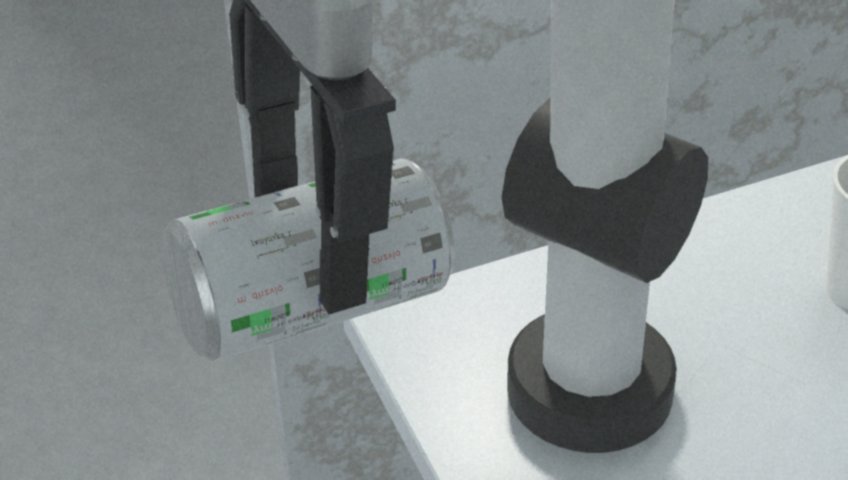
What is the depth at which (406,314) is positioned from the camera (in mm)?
1161

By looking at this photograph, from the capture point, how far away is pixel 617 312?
3.256ft

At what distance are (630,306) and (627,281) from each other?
1.00 inches

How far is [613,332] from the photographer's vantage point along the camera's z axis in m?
1.005

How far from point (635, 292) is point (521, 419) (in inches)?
5.55

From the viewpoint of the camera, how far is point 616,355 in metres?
1.021

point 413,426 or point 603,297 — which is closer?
point 603,297

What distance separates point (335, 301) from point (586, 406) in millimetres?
426

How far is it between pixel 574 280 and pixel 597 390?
10.3 centimetres

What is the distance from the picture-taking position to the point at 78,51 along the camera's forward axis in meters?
2.959

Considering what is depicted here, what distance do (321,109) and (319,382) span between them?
37.99 inches

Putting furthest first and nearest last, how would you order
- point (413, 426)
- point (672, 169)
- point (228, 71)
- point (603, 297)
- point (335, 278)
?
point (228, 71) → point (413, 426) → point (603, 297) → point (672, 169) → point (335, 278)

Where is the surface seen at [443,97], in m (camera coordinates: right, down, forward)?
(0.018, -0.130, 1.360)

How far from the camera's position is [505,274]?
1193mm

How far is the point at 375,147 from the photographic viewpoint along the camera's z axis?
1.920ft

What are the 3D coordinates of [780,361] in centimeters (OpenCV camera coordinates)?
(26.7, 9.1, 111.5)

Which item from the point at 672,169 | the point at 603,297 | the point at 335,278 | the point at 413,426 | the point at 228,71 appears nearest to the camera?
the point at 335,278

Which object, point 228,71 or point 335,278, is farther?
point 228,71

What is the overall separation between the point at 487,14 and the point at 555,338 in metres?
0.397

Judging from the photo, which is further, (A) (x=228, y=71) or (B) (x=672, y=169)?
(A) (x=228, y=71)

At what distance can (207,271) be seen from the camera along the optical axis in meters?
0.638

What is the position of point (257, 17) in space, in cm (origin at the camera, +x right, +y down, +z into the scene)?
(-7.1, -9.5, 63.5)

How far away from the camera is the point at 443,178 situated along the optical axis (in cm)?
142.2
